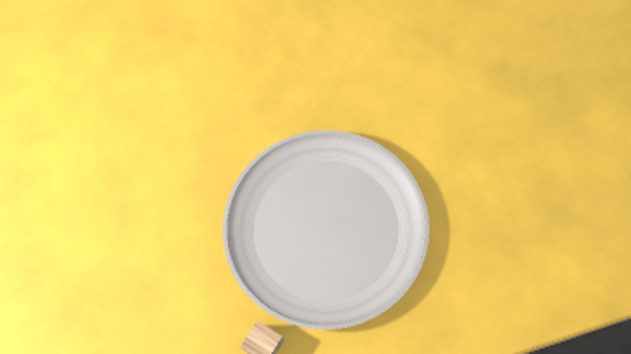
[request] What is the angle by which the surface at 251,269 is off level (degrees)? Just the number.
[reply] 21
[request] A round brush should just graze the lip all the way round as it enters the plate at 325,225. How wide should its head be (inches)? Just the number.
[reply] 6.9
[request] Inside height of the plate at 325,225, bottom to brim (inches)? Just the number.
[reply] 0.4
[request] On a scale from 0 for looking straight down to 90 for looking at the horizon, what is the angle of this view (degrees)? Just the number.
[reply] 19
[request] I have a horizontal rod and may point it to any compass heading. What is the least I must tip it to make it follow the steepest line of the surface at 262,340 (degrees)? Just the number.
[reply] 0
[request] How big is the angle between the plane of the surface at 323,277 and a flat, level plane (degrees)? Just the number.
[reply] 0
